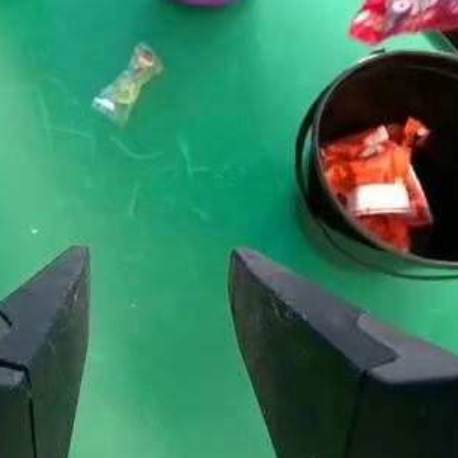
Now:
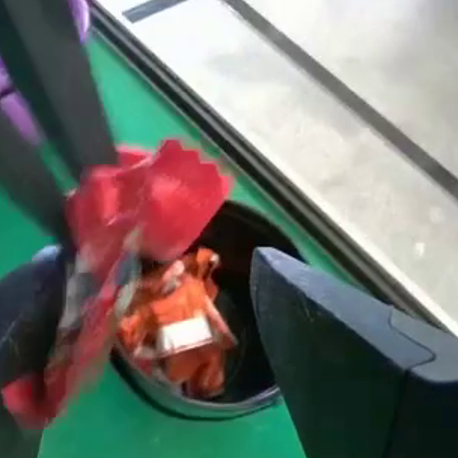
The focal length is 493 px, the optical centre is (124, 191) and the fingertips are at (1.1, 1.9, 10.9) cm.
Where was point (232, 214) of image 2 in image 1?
[457, 77]
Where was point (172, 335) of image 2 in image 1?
[367, 196]
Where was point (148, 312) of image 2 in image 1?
[345, 171]
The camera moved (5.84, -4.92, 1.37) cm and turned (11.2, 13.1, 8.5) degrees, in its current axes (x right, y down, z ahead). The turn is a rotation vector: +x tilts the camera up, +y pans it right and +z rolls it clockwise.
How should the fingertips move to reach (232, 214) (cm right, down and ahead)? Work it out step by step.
Same point in image 1: (457, 77)
Lens distortion: small
With the camera's turn undone = (457, 77) rotated by (-11.2, -13.1, -8.5) degrees = (295, 149)
Parallax in y = 149 − 214 = -65 px
Pixels from centre = 149 − 191 = -42 px
Depth = (focal length × move down − pixels from centre × move ahead) ÷ parallax = (493 × (-4.92) − (-42) × 1.37) ÷ (-65) = (-2425.56 − (-57.54)) ÷ (-65) = -2368.02 ÷ (-65) = 36.4 cm
Right of the camera = (x − centre x) × depth ÷ focal length = (232 − 124) × 36.4 ÷ 493 = 8.0 cm
Down from the camera = (y − centre y) × depth ÷ focal length = (214 − 191) × 36.4 ÷ 493 = 1.7 cm
From the fingertips = (right, down, depth) − fingertips = (8.0, 1.7, 36.4) − (1.1, 1.9, 10.9) = (6.9, -0.2, 25.5) cm
Between the fingers? no
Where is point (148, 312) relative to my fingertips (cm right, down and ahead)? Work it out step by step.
Same point in image 1: (345, 171)
Lens distortion: small
With the camera's turn undone = (345, 171) rotated by (-11.2, -13.1, -8.5) degrees = (223, 244)
Parallax in x = 223 − 148 = 75 px
Pixels from centre = 223 − 124 = 99 px
Depth = (focal length × move right − pixels from centre × move ahead) ÷ parallax = (493 × 5.84 − 99 × 1.37) ÷ 75 = (2879.12 − 135.63) ÷ 75 = 2743.49 ÷ 75 = 36.6 cm
Right of the camera = (x − centre x) × depth ÷ focal length = (148 − 124) × 36.6 ÷ 493 = 1.8 cm
Down from the camera = (y − centre y) × depth ÷ focal length = (312 − 191) × 36.6 ÷ 493 = 9.0 cm
From the fingertips = (right, down, depth) − fingertips = (1.8, 9.0, 36.6) − (1.1, 1.9, 10.9) = (0.7, 7.1, 25.7) cm
Between the fingers? no
